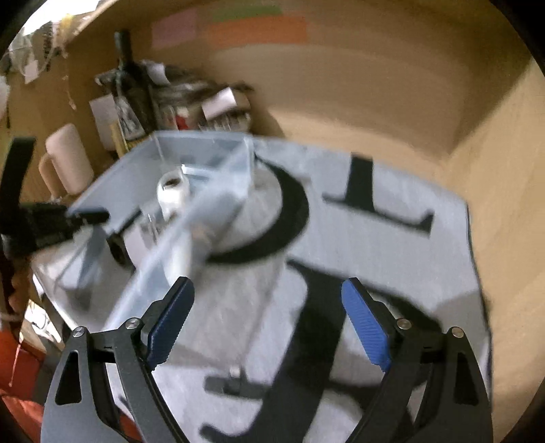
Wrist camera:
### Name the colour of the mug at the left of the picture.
Pale pinkish white

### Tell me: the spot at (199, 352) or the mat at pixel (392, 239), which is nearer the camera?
the spot at (199, 352)

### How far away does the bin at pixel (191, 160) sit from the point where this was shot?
28.6 cm

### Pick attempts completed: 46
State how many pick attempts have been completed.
46 pick attempts have been completed.

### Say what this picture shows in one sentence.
A gripper with two dark fingers hovers over a grey and black patterned cloth, with a pale bin holding a few items on the left and a small black object lying near the fingers.

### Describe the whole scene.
A surface covered with a grey cloth with bold black shapes fills most of the view, and a pale open bin with several white and dark items in it sits on the left. A small black object lies on the cloth near the two dark gripper fingers at the bottom. Behind the bin are a dark bottle, a pale mug and some other clutter, and part of another dark gripper or tool shows at the left edge.

